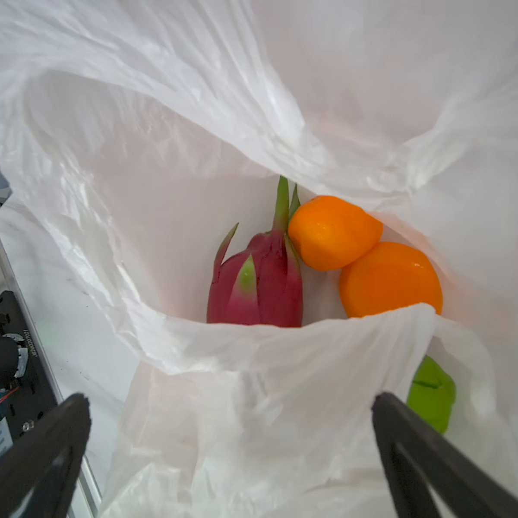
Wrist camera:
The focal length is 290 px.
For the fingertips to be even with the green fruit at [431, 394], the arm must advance 7 centimetres.
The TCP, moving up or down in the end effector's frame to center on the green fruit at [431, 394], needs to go 8 centimetres down.
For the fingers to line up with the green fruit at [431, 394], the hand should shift 14 centimetres right.
